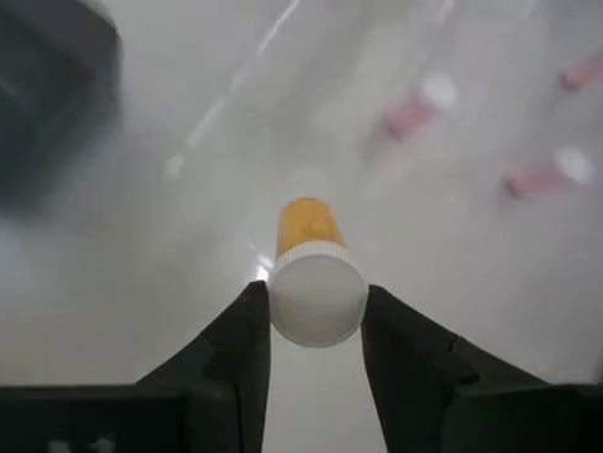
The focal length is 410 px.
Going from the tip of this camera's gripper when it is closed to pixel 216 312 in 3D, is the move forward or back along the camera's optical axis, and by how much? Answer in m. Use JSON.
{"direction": "forward", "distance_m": 0.189}

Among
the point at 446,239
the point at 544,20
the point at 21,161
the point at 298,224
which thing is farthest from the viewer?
the point at 544,20

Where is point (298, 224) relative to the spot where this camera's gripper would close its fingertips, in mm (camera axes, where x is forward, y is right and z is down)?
(21, -5, -21)

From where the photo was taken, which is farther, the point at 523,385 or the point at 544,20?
the point at 544,20

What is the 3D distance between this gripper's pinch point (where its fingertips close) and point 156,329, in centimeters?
21.3

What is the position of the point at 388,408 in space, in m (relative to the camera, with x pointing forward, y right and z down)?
(0.088, 0.019, 0.039)

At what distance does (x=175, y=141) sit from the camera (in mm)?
300

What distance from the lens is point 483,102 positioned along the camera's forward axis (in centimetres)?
38.0

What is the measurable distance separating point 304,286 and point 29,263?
0.248 metres

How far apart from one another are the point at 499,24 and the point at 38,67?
39.9cm

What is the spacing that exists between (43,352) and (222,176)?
0.174 meters

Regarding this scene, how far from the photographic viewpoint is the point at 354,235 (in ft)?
1.095

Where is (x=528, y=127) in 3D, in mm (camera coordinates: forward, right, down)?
(392, 212, -92)

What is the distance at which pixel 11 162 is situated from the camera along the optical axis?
0.873 ft

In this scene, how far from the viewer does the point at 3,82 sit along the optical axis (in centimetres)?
27.0

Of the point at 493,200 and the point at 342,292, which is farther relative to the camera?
the point at 493,200

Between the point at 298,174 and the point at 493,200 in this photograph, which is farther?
the point at 493,200

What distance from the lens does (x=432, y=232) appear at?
1.160 ft

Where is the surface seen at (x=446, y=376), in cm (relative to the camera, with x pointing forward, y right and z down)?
(6.4, 2.2, 2.3)

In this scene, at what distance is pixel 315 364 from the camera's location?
0.316 meters

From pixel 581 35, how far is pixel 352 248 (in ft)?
1.083

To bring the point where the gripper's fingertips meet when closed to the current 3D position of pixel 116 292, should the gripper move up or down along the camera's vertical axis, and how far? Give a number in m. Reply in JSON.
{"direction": "down", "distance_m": 0.027}

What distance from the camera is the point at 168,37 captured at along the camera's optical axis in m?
0.305

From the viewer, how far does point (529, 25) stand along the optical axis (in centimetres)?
40.4

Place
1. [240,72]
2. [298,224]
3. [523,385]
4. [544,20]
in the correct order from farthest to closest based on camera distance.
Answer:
[544,20], [240,72], [298,224], [523,385]

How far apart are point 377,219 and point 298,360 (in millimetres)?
130

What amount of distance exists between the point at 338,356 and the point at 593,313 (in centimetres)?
25.7
